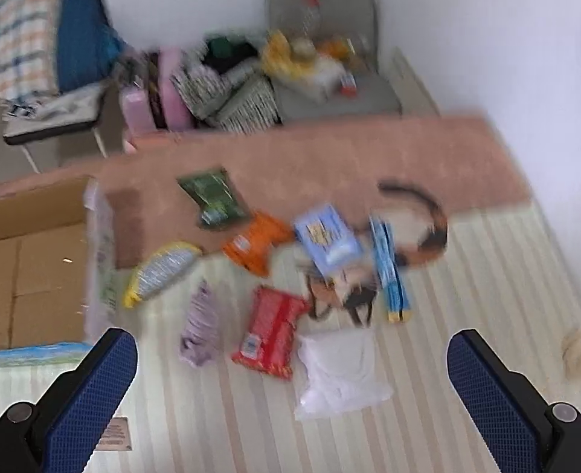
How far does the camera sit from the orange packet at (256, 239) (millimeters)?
528

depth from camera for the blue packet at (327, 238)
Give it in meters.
0.55

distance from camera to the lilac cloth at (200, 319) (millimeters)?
479

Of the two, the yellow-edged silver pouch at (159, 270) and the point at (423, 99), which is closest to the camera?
yellow-edged silver pouch at (159, 270)

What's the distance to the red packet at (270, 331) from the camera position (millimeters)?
482

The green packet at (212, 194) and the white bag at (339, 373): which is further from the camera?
green packet

